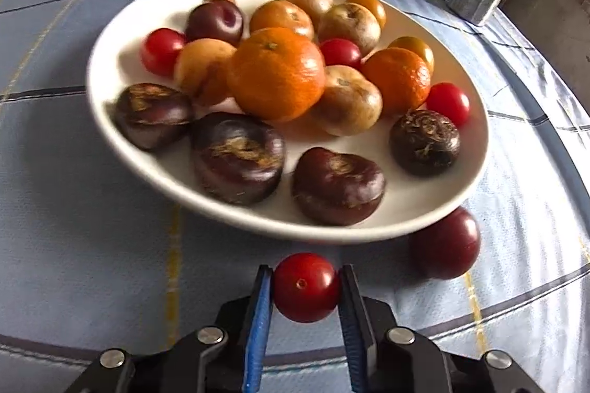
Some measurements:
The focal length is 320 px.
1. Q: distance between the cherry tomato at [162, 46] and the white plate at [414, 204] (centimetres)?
16.3 cm.
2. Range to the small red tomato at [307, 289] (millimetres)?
109 mm.
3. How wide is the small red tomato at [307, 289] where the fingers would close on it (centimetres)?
2.4 cm.
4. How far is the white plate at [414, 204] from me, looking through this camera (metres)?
0.153 m.
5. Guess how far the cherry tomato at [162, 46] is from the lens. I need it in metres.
0.157 m.
